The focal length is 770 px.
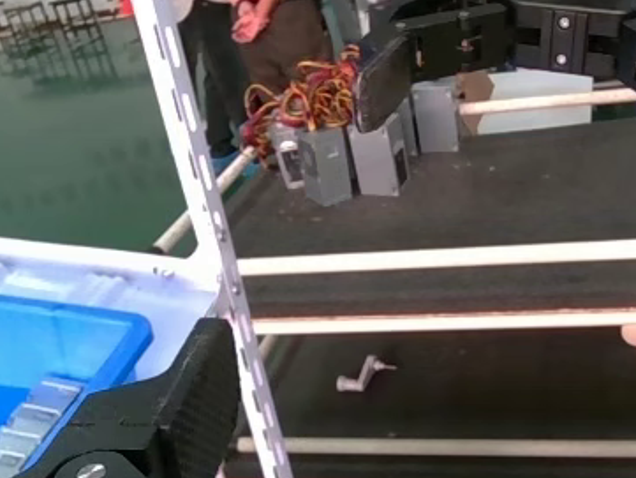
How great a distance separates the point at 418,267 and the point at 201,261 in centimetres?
53.0

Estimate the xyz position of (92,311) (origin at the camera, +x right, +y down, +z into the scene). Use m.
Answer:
(-0.150, 0.050, 0.547)

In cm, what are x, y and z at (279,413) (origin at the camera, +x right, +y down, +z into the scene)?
(-7.3, 35.0, 153.8)

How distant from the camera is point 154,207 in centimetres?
386.8

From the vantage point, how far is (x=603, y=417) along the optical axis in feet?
4.381

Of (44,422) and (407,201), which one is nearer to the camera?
(44,422)

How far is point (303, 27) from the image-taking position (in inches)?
130.24

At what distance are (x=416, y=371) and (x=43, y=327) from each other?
1112 mm

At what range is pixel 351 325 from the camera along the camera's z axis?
1.207 meters

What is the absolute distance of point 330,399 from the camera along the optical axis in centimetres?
154.2

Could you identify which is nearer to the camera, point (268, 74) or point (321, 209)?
point (321, 209)

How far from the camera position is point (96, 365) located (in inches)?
21.80

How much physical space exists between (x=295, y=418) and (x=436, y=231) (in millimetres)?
489

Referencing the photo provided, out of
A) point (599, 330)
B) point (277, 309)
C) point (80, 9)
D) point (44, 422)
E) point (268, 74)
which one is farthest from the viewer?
point (80, 9)

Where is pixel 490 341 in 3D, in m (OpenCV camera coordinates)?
(0.375, 0.221, 1.615)

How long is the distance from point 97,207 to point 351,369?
2.571m

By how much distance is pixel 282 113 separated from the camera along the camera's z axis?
1568 millimetres

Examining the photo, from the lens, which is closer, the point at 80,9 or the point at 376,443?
the point at 376,443

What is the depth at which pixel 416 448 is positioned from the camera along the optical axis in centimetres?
136.8

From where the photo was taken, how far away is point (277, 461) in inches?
30.94

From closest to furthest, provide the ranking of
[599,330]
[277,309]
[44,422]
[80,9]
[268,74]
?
[44,422] → [277,309] → [599,330] → [268,74] → [80,9]

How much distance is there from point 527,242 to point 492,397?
1.323 feet

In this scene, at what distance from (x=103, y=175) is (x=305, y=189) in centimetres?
285.3
